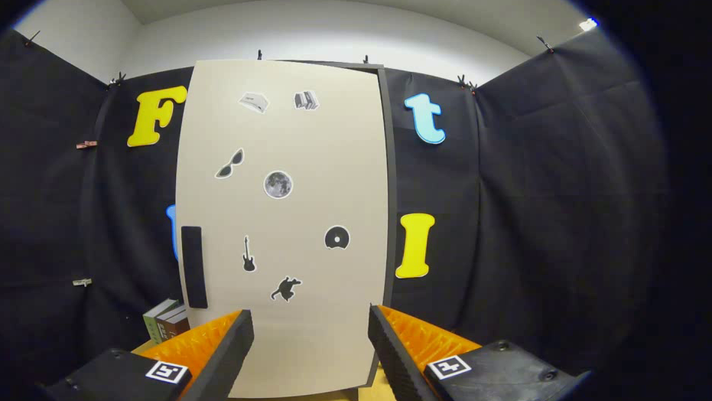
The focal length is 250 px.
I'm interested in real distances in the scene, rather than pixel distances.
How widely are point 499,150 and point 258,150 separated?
101.7cm

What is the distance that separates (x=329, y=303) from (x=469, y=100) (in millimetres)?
1172

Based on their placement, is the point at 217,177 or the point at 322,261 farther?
the point at 322,261

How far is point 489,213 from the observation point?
99.7 centimetres

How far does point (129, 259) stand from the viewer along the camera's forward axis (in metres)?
0.664

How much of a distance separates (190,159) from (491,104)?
1.201 metres

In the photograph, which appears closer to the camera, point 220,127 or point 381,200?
point 220,127

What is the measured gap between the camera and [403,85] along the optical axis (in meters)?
0.966

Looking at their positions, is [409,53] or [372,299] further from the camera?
[409,53]

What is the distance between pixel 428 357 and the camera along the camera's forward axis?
0.285 feet

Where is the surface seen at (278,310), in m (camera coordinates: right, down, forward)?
(-0.104, 0.181, 0.315)

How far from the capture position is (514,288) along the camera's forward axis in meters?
0.844

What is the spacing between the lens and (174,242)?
731 mm

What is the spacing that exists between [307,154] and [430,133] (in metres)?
0.778

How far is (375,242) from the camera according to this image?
38.9 centimetres

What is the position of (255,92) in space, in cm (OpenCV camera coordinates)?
(-14.0, -18.5, 31.4)

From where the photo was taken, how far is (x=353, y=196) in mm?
376
